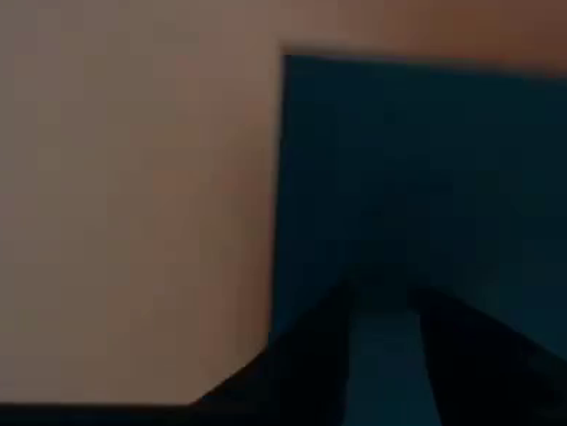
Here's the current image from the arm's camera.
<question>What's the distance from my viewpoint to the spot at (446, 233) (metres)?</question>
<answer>Roughly 0.102 m from the viewpoint.</answer>
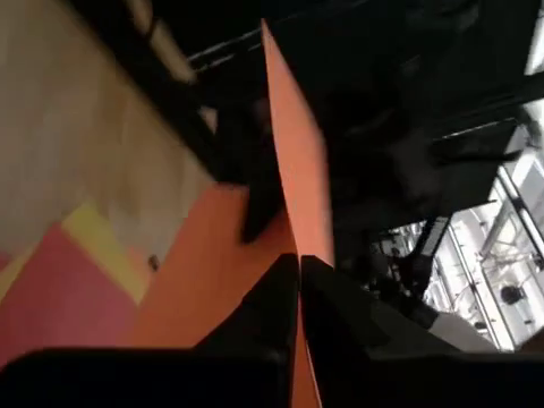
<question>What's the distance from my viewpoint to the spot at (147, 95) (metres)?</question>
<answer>Roughly 0.461 m from the viewpoint.</answer>
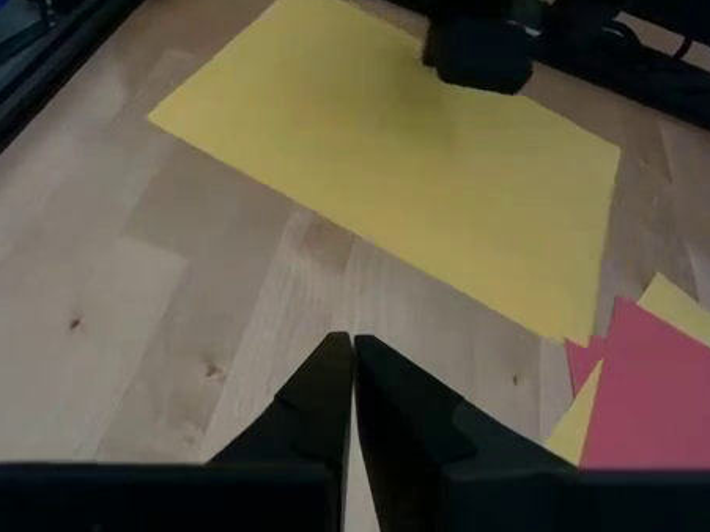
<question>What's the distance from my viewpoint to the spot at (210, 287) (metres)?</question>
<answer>Roughly 0.276 m from the viewpoint.</answer>
